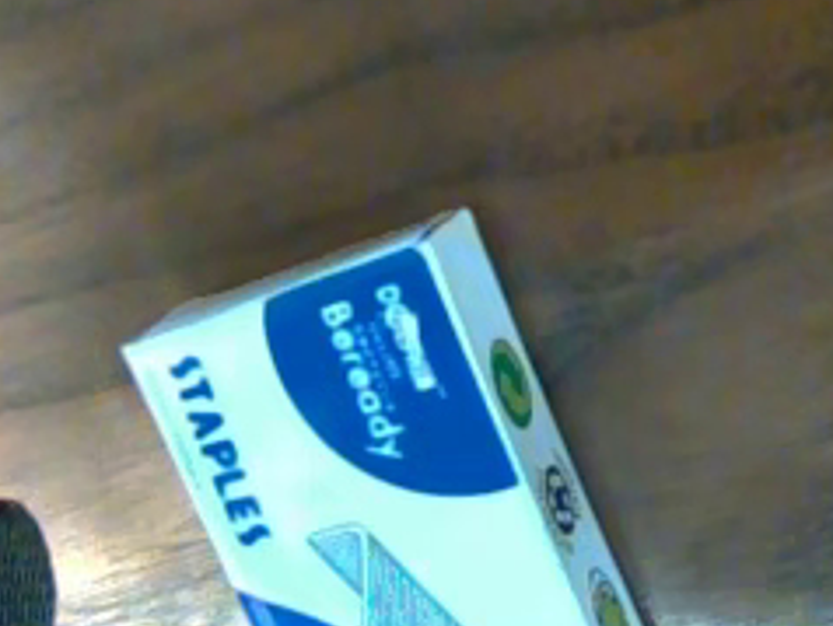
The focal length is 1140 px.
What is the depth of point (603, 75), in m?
0.097
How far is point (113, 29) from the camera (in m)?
0.105
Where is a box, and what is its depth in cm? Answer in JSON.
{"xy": [344, 393], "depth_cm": 9.0}
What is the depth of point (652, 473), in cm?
10.2
